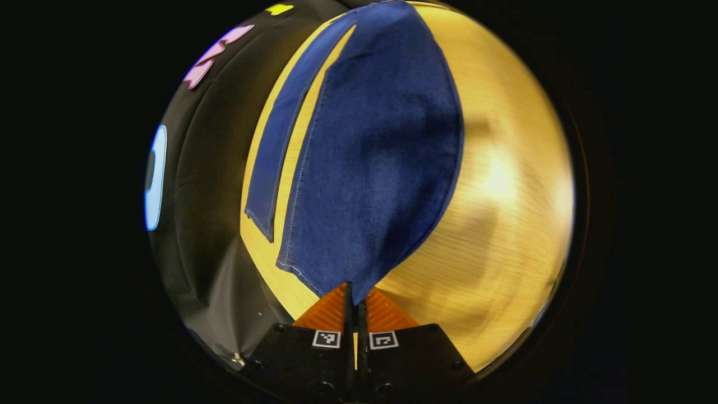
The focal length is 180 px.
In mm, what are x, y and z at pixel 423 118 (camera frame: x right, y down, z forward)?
(46, -70, 108)

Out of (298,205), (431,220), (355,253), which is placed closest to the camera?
(431,220)

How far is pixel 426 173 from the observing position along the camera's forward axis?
0.358ft

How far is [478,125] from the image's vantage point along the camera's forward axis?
8.5 centimetres

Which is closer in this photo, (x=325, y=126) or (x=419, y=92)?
(x=419, y=92)

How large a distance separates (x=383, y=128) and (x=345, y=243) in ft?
0.38

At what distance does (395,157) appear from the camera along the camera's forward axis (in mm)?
125

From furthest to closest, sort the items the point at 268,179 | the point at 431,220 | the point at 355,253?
the point at 268,179 > the point at 355,253 > the point at 431,220

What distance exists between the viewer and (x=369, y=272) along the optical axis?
13.6 centimetres

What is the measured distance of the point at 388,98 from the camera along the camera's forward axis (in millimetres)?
128

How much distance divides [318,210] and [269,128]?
0.30 meters

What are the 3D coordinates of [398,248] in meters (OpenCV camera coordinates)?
(0.028, 0.035, 0.121)

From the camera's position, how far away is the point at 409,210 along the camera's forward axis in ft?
0.38

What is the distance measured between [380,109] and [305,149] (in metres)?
0.12

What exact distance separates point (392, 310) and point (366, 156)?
0.432 feet

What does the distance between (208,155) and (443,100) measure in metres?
0.53

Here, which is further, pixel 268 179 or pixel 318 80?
pixel 268 179

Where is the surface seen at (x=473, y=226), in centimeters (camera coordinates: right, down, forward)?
(6.9, 1.5, 9.1)

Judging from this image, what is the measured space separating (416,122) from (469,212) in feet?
0.26

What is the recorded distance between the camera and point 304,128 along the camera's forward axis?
0.763 feet

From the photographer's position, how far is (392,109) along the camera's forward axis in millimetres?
125

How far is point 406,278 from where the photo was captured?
4.68 inches
